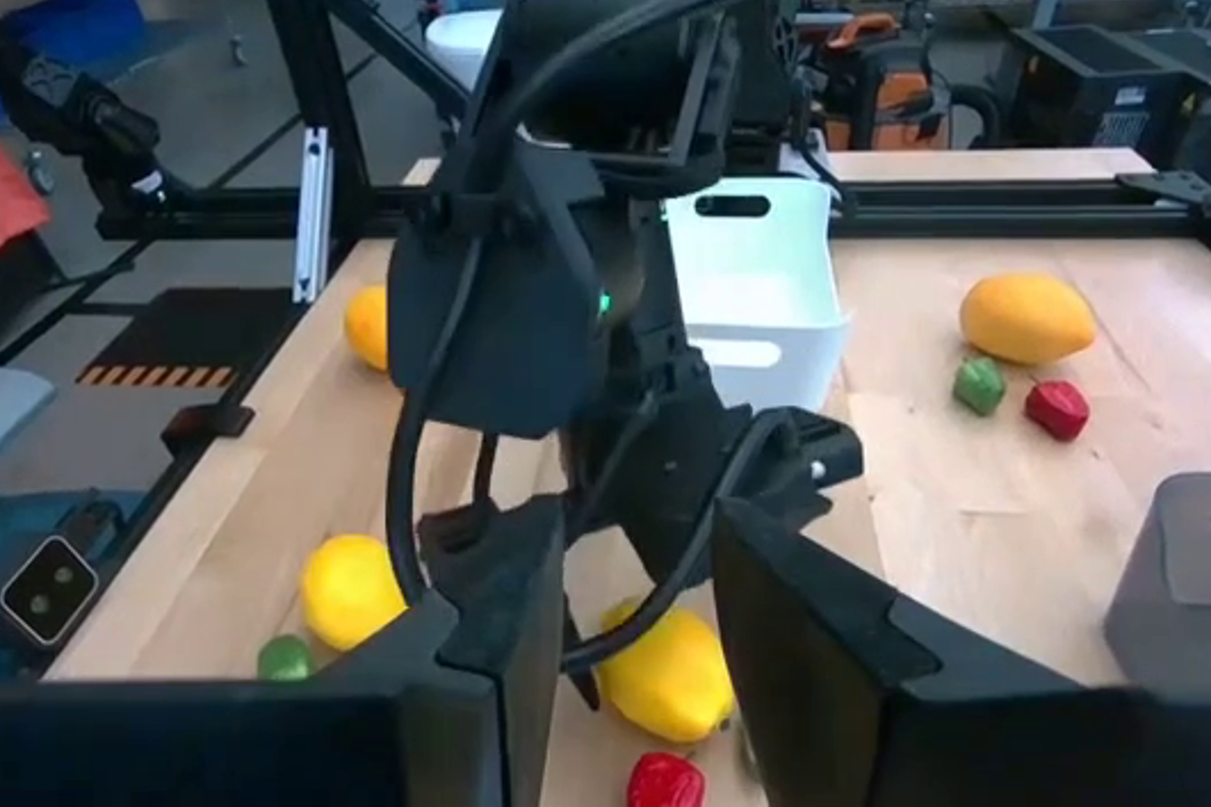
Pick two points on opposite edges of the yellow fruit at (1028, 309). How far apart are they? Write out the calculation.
True size ≈ 5.8 cm
Opposite edges: (1028, 274), (1028, 363)
Apparent size = 363 - 274 = 89 px
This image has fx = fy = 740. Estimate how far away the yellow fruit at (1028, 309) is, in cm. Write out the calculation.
Distance = focal length × true size / apparent size = 740 × 5.8 / 89 = 48.2 cm
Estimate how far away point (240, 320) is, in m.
2.204
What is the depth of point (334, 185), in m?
0.671
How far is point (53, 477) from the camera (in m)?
1.708
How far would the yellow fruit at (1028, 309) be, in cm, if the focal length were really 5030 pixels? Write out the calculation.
Distance = focal length × true size / apparent size = 5030 × 5.8 / 89 = 327.8 cm
